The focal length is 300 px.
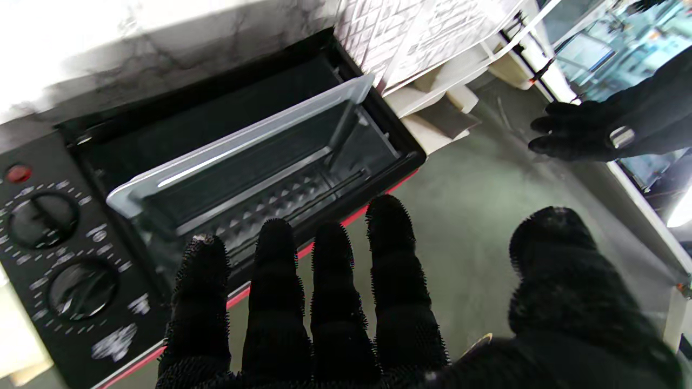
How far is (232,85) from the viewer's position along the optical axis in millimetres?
276

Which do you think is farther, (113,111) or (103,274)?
(113,111)

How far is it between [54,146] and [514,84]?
1.49 metres

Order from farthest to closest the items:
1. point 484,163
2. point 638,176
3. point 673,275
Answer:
point 638,176 > point 673,275 > point 484,163

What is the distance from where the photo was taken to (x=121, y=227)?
0.21 m

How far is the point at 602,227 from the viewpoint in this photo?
3.371 feet

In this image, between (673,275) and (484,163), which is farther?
(673,275)

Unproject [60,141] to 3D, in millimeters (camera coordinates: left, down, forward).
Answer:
(206, -42, 215)

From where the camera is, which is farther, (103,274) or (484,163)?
(484,163)

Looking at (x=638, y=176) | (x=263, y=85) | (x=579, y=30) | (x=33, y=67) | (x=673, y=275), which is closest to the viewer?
(x=33, y=67)

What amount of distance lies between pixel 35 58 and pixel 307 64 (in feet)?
0.70

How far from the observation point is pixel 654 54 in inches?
88.02

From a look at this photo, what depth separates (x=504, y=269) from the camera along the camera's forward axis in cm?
80.3

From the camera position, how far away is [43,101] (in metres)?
0.21

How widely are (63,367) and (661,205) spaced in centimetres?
306.7

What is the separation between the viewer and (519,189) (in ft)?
3.14

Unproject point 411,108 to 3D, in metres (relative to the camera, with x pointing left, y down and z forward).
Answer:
(-0.214, -0.266, 0.874)

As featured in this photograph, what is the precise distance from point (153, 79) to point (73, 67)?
0.06 meters

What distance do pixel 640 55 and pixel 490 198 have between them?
101.16 inches

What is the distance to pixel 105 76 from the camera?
226mm

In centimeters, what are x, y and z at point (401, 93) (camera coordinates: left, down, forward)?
(-17.6, -29.7, 83.8)

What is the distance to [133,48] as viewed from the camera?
0.723ft

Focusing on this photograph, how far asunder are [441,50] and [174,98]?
59.2cm
